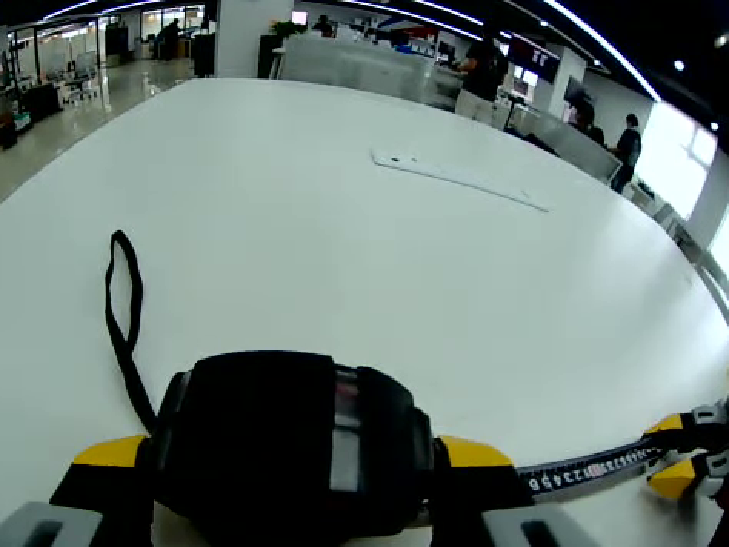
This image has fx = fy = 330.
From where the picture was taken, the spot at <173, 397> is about 7.1 cm away.
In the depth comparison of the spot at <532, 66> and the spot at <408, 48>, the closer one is the spot at <532, 66>.
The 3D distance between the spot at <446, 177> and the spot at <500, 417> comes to 33.1 cm.
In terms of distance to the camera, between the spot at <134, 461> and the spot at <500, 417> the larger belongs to the spot at <500, 417>.
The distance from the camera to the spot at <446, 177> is 42.0 cm.
